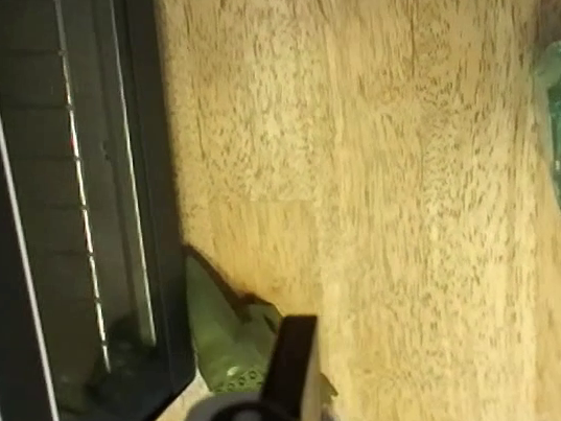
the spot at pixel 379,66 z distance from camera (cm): 42
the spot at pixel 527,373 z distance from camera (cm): 44
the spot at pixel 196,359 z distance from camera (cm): 45
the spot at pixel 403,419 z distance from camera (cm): 47
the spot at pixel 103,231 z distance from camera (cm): 40
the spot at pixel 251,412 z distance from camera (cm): 12
